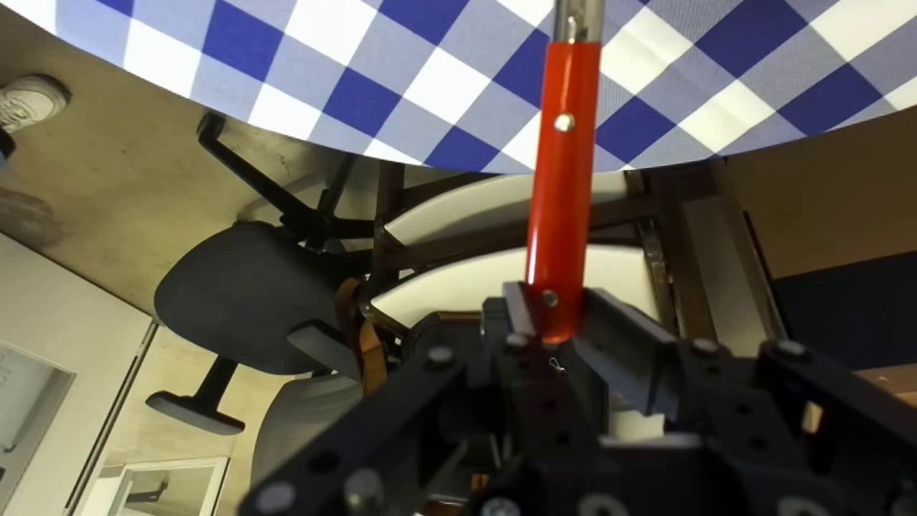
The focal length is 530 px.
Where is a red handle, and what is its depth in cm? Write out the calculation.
Position in the image: (562, 196)
Opposite edges: (549, 342), (573, 43)
Apparent size = sqrt((573 - 549)^2 + (342 - 43)^2) = 300 px
Actual size: about 8.8 cm
Depth = focal length * actual size / apparent size = 530 * 8.8 / 300 = 15.5 cm
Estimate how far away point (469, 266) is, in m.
0.821
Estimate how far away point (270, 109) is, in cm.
36.9
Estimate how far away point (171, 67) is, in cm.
34.5
